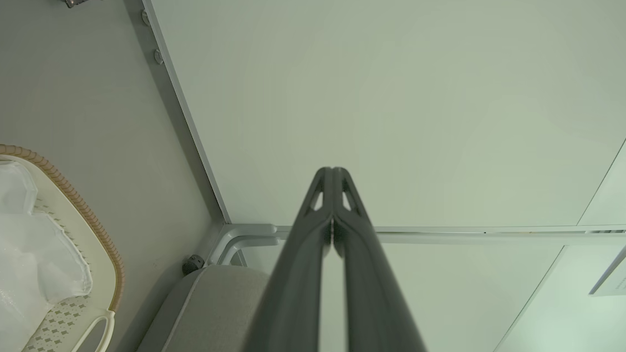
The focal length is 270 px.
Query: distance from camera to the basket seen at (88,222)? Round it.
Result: 38 cm
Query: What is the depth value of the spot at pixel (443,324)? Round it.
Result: 119 cm
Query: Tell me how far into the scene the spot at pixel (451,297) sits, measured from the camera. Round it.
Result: 106 cm
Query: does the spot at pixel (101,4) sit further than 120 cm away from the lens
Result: no
